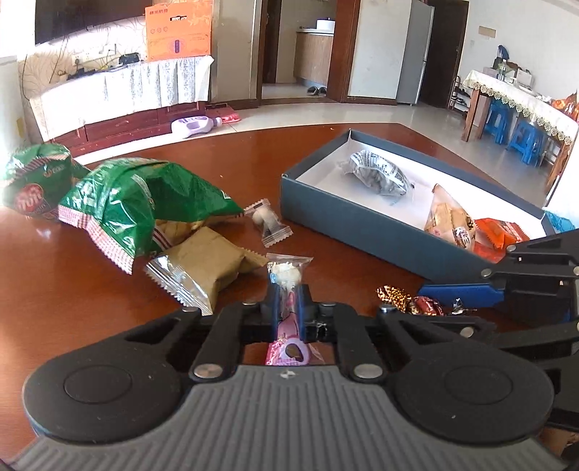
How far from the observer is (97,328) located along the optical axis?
14.0cm

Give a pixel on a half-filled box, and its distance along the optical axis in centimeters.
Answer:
(347, 225), 21.0 centimeters

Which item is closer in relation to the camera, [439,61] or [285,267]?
[285,267]

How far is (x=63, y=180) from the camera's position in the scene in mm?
169

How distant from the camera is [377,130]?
0.488m

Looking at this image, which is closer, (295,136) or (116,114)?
(295,136)

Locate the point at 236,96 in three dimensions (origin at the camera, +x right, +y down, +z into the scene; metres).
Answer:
(-0.439, -1.071, 2.038)

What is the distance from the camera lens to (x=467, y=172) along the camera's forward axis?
280 mm

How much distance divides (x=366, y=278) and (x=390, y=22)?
3.218 metres

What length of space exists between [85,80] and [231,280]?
1.731 m

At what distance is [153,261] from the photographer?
0.170 meters

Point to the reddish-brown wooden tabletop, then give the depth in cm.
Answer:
[253, 152], 35.5 cm

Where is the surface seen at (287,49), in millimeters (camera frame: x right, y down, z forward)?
(-23, -2379, 3103)

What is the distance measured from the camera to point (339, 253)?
0.715 ft

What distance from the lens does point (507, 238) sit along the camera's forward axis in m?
0.208

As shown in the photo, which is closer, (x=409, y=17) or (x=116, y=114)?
(x=116, y=114)

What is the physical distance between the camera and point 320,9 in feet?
9.408

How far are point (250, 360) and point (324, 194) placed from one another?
12.9 centimetres

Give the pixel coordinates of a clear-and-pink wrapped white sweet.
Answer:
[286,275]

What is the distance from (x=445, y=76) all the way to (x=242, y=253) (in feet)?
15.815
